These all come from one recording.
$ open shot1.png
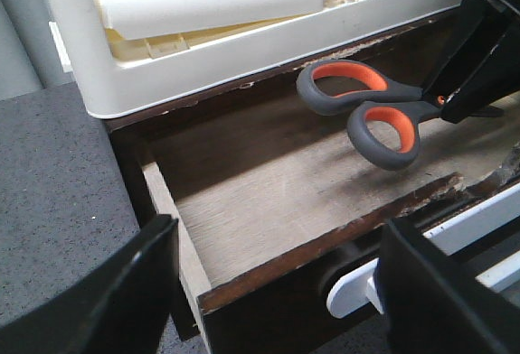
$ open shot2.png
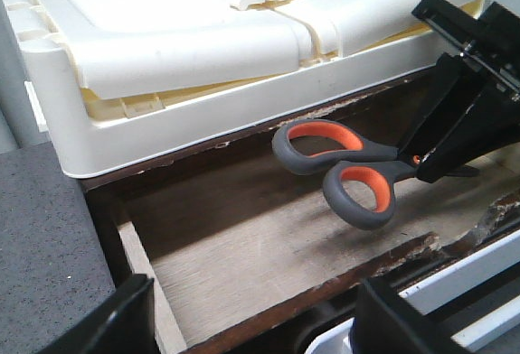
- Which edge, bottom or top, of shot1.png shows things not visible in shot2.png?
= bottom
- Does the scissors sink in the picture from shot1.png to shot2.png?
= yes
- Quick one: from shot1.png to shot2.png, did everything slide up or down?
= down
